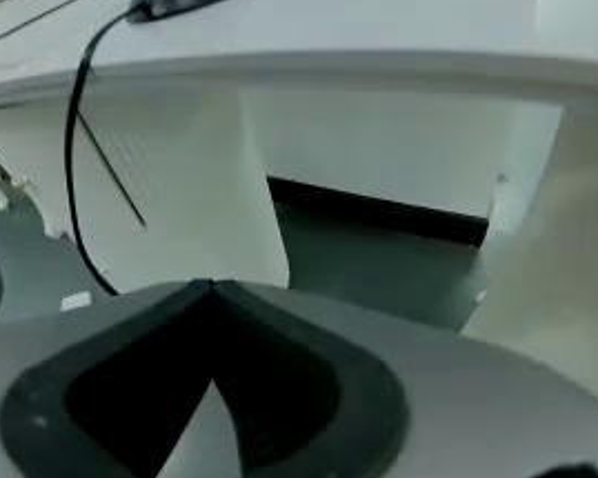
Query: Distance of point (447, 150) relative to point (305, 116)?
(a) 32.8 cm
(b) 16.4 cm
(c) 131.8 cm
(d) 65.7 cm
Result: a
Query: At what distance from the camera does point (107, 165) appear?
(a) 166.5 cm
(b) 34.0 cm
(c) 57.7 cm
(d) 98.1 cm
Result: b
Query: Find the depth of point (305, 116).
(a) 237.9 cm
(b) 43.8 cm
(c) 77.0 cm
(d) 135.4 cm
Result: c
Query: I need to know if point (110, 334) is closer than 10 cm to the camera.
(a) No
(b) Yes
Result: b
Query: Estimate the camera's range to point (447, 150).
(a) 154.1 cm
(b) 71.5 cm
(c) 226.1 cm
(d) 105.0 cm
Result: b
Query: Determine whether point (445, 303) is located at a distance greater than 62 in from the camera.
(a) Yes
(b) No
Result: b
